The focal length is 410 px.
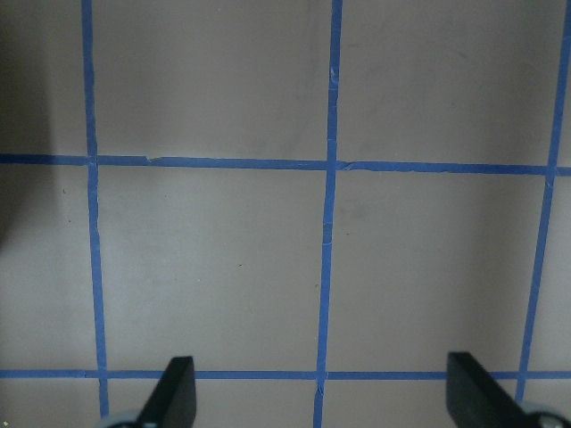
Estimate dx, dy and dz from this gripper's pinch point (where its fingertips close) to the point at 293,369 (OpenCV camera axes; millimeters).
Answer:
(-4, 119, 310)

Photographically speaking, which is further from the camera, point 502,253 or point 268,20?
point 502,253

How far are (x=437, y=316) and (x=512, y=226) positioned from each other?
12.8 centimetres

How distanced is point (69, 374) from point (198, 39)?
38.7cm

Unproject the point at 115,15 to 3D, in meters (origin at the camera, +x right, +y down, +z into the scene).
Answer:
(-0.166, -0.192, 0.399)

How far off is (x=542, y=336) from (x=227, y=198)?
1.286 feet

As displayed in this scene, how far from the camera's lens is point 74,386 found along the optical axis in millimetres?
462

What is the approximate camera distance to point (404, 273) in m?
0.455

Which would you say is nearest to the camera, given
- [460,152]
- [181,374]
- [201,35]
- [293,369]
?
[181,374]

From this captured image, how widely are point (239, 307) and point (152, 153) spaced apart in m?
0.187

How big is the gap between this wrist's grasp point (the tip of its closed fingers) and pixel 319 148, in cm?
29.7

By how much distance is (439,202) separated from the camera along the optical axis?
44.3cm

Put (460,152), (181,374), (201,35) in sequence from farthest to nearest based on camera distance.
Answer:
1. (460,152)
2. (201,35)
3. (181,374)

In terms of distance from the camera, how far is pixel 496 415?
109 millimetres

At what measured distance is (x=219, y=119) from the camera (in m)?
0.420

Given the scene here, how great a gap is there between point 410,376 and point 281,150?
297 mm

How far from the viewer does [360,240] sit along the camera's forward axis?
0.447m

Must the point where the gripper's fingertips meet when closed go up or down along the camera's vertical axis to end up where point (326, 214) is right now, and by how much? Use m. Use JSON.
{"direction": "up", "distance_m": 0.057}

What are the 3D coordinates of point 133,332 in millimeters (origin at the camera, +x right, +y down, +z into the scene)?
(-169, 129, 454)

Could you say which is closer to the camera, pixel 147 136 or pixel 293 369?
pixel 147 136

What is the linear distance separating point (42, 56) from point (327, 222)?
32.8 cm

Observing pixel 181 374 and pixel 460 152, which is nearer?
pixel 181 374

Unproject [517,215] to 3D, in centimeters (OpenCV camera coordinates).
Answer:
(24.9, 0.1, 44.9)

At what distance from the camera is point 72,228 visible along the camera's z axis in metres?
0.432

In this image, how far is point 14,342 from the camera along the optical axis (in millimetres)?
450

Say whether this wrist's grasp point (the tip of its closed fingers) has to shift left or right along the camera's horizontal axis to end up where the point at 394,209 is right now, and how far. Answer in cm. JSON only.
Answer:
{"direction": "right", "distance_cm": 10.3}

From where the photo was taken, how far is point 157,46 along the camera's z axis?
0.406 m
